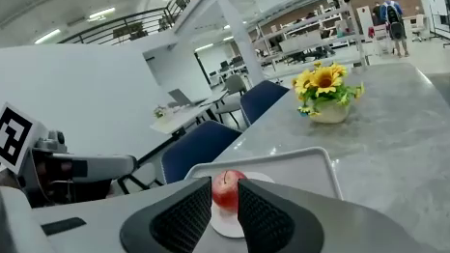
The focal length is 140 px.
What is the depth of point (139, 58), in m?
2.616
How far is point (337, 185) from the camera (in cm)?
19.6
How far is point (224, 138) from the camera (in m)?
0.631
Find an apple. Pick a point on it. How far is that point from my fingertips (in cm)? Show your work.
Where the fingertips would meet: at (213, 178), depth ≈ 10.7 cm
Apple: at (226, 182), depth ≈ 25.1 cm
Forward = object depth - fingertip depth = 25.1 - 10.7 = 14.4 cm
Right of the fingertips ≈ 1.4 cm
Down from the fingertips ≈ 7.9 cm
Straight-line distance = √(forward² + right² + down²) = √(14.4² + 1.4² + 7.9²) = 16.5 cm
